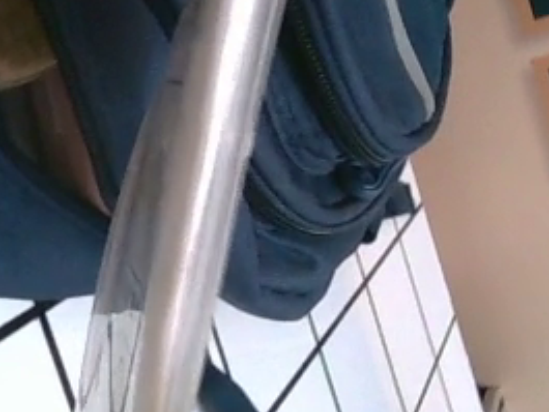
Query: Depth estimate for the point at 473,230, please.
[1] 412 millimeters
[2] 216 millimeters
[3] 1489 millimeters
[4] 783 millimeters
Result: 4
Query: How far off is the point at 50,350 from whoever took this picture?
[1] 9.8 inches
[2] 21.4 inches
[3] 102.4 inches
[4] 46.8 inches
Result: 1
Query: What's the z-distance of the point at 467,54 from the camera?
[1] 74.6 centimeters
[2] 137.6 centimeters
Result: 1
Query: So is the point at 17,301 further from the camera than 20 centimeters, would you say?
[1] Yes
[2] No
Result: 1
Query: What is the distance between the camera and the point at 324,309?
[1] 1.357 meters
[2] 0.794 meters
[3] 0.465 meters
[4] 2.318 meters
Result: 3
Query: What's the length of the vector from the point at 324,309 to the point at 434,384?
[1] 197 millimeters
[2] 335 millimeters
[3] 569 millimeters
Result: 1
